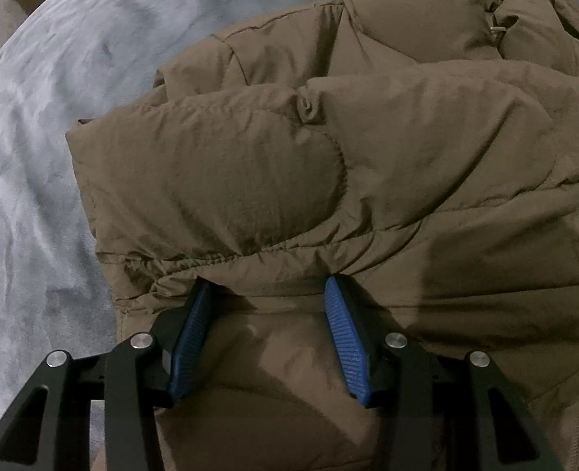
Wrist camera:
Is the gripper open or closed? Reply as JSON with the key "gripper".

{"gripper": "open"}

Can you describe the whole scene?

A puffy, stitched brown fabric item fills most of the view, lying on wrinkled grey fabric. Two dark gripper fingers with blue inner faces and visible screws reach in from the bottom edge.

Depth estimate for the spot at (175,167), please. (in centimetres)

Roughly 8.1 centimetres.

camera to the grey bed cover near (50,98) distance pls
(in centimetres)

Roughly 18.1 centimetres.

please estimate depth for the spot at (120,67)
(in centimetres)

Roughly 19.0 centimetres.

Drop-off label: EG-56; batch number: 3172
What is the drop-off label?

EG-56

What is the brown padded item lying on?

A grey fabric surface

